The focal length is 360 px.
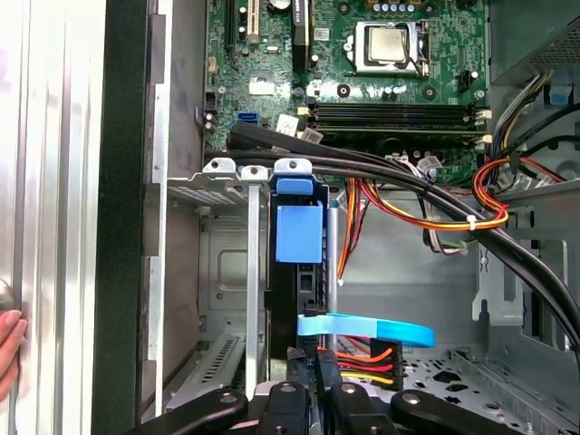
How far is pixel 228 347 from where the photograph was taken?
274 mm

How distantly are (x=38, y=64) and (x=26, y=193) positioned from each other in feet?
0.399

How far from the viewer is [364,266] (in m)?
0.322

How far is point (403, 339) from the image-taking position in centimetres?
16.1

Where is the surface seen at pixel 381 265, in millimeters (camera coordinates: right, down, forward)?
(81, 39, 322)

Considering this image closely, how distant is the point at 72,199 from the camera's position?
327mm

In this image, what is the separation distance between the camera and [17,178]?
32.7 centimetres

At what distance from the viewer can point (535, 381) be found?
0.250 m

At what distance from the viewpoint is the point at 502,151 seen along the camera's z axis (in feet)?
0.960

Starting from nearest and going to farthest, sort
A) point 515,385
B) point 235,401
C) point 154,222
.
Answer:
point 235,401
point 154,222
point 515,385

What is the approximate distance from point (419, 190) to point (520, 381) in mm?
163

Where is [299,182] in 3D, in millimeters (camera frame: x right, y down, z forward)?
(4, -18, 163)

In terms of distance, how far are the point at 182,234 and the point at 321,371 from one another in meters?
0.172

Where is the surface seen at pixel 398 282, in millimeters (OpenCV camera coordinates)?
(97, 54, 321)

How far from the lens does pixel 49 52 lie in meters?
0.333

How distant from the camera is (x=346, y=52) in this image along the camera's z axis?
0.314 metres

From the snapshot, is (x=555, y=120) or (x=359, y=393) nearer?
(x=359, y=393)

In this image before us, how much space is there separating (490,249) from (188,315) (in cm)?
21.9

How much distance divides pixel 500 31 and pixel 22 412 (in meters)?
0.540

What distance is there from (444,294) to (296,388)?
24.9 cm

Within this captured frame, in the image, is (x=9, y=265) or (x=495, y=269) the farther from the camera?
(x=9, y=265)

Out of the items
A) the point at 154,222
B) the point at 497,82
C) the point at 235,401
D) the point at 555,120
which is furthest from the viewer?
the point at 497,82

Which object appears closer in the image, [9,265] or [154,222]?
[154,222]
